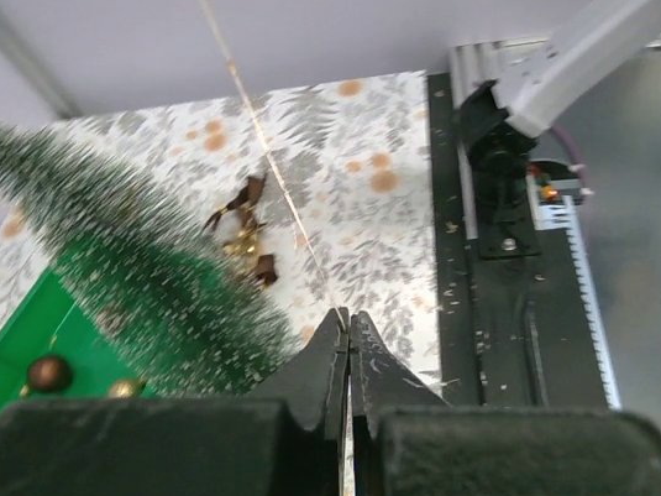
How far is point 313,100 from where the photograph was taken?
80.6 cm

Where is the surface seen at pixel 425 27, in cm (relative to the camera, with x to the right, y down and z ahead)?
(15.4, -35.4, 77.3)

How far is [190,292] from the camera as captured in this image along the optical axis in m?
0.340

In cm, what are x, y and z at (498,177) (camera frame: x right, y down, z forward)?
(18.8, -7.9, 53.1)

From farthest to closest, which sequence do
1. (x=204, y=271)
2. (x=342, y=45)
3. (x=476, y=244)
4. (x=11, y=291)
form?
(x=342, y=45), (x=11, y=291), (x=476, y=244), (x=204, y=271)

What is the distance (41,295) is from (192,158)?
11.83 inches

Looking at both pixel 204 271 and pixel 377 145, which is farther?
pixel 377 145

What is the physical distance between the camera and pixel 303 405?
7.9cm

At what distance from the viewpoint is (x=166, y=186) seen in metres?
0.776

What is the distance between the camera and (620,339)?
1.583ft

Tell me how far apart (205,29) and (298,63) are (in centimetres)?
15.9

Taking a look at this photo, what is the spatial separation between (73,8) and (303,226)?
1.738 feet

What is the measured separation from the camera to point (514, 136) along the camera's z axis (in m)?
0.493

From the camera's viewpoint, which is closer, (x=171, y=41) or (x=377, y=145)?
(x=377, y=145)

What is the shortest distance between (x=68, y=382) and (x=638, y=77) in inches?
34.39

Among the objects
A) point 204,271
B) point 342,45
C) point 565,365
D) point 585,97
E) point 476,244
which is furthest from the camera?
point 342,45

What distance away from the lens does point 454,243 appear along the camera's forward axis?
61.1 centimetres

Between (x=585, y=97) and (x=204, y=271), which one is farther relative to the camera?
(x=585, y=97)

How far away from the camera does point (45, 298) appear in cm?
64.2

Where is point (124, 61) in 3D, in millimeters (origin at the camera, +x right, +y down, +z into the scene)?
(-362, -328, 867)

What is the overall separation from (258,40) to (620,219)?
24.30 inches

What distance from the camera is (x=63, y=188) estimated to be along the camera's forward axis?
0.306 metres

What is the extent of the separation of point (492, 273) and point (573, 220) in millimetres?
124
